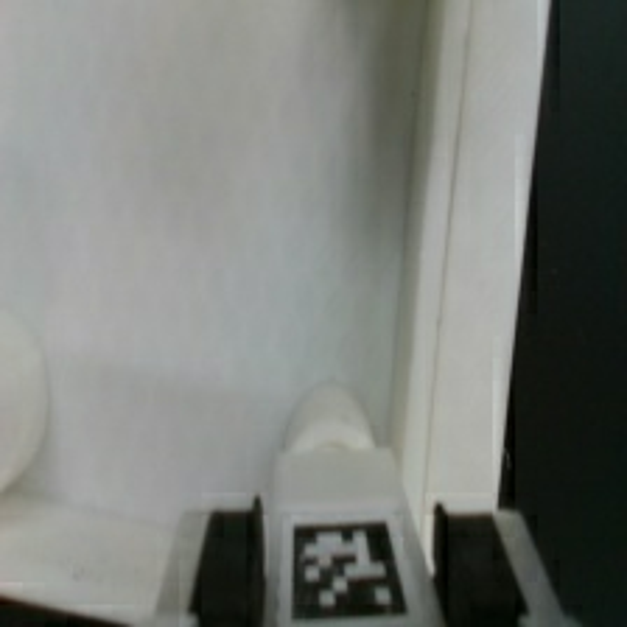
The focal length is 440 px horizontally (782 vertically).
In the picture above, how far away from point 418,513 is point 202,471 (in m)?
0.074

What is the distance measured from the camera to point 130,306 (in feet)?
0.492

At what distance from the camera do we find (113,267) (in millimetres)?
149

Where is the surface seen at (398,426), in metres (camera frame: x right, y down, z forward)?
(0.025, 0.020, 0.135)

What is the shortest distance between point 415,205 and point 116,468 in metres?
0.113

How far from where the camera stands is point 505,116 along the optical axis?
11.7 cm

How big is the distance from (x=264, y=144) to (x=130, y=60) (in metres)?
0.046

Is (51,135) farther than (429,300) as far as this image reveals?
Yes

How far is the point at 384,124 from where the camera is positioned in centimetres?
14.4

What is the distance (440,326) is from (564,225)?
0.059 metres

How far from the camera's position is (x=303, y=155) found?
0.145 meters

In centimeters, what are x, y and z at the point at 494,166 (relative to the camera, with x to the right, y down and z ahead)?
(4.7, -2.1, 11.8)

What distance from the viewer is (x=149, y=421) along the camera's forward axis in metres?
0.153

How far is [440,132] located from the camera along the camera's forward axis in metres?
0.119

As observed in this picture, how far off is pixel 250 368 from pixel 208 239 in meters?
0.028

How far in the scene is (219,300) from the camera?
0.490 ft

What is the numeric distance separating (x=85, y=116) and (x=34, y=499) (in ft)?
0.253

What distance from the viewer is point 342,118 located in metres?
0.144

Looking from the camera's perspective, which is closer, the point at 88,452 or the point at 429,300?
the point at 429,300

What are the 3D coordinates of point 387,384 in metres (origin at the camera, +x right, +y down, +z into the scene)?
(0.024, 0.015, 0.150)
